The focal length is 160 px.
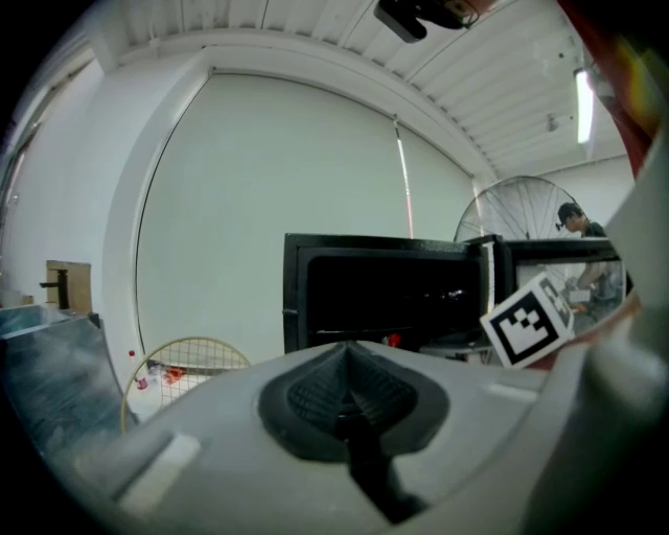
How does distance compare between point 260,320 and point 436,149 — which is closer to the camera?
point 260,320

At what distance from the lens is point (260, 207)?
29.81 inches

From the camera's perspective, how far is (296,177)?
2.756 feet

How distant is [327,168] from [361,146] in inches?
15.86

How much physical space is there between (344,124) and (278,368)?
1.501 metres

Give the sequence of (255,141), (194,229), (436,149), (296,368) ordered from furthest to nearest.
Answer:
(436,149)
(255,141)
(194,229)
(296,368)

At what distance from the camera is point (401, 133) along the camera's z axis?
1.298 m

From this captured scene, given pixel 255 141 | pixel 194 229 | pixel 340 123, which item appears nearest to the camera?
pixel 194 229

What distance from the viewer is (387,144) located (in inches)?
46.28

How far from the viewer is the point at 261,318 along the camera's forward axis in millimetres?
737

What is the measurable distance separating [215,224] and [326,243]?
0.765 metres

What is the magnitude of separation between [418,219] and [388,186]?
15.18 inches

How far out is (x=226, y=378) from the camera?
0.055m

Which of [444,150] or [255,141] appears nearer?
[255,141]

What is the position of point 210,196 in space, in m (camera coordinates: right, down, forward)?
(-0.675, -0.354, 0.650)

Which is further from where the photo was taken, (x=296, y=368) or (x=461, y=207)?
(x=461, y=207)

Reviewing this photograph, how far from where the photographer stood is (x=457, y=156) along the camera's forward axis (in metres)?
1.693

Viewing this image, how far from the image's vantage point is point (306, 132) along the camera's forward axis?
2.882 ft

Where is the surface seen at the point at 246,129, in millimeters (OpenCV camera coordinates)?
(-587, -851, 715)

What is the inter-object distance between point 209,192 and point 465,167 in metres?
3.154

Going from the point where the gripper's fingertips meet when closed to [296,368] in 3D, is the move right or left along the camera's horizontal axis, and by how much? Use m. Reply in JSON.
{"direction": "left", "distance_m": 0.030}

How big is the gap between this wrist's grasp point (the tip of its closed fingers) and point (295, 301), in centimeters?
12.5

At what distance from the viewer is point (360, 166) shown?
3.370ft

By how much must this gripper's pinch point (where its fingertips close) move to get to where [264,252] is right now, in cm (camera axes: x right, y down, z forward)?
(-39.2, -11.6, 65.1)

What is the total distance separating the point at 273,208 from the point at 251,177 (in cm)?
22.9

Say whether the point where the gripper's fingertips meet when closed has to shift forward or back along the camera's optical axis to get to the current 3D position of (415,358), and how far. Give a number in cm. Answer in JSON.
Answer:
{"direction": "back", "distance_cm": 3.5}

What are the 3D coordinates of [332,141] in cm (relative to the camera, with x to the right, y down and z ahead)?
(-5.0, -87.8, 95.4)
